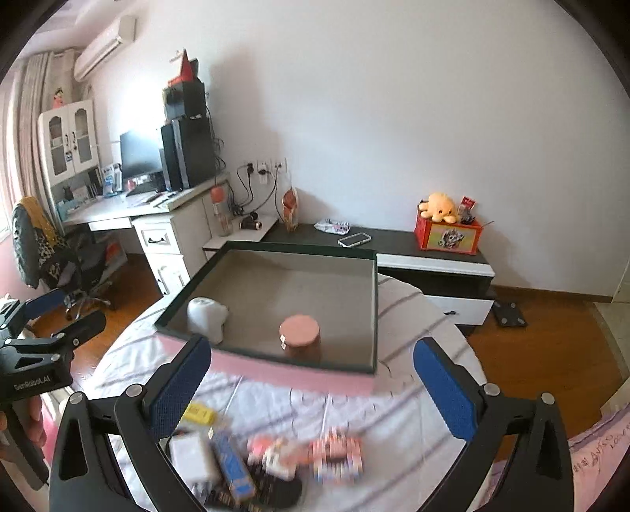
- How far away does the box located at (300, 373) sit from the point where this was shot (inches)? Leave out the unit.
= 8.9
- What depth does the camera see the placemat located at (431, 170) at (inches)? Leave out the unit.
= No placemat in this image.
